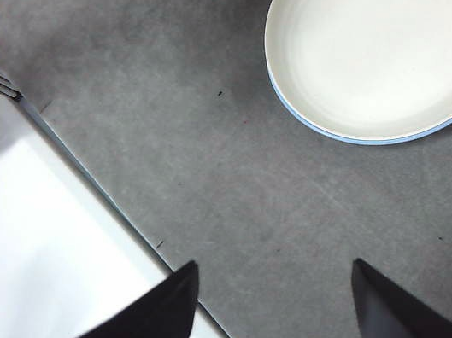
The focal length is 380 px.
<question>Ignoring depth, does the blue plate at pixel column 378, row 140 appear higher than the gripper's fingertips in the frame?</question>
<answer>Yes</answer>
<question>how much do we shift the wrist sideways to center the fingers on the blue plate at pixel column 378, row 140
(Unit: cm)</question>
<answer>Right by 8 cm</answer>
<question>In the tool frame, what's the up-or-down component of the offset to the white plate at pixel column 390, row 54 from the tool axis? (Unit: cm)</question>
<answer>Up by 5 cm</answer>
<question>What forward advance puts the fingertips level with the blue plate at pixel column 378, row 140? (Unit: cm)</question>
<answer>20 cm</answer>
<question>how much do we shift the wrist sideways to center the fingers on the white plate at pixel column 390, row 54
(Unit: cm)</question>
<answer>Right by 10 cm</answer>
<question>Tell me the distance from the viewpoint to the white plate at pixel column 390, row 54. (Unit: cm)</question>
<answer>34 cm</answer>
